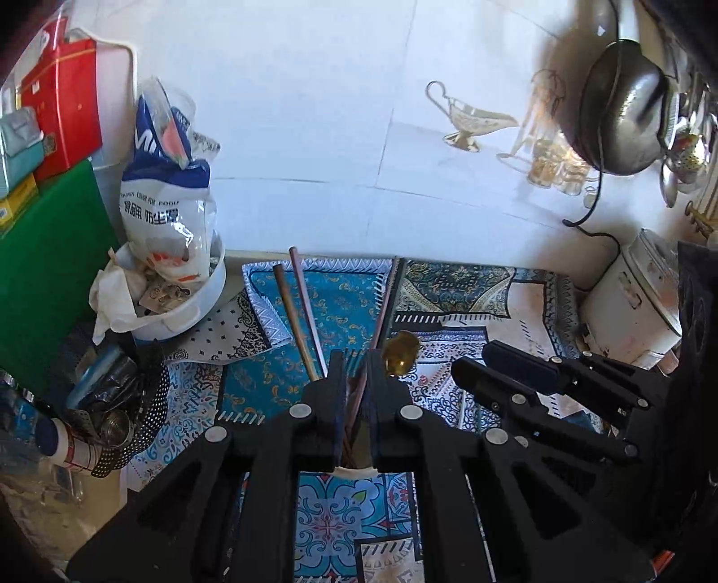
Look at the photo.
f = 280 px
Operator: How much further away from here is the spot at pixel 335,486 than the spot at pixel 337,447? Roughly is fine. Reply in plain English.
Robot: Roughly 18 centimetres.
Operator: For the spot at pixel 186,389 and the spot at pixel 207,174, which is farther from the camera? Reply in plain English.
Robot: I'd go with the spot at pixel 186,389.
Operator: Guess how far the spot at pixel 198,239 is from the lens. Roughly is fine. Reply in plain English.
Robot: The spot at pixel 198,239 sits about 26 centimetres away.
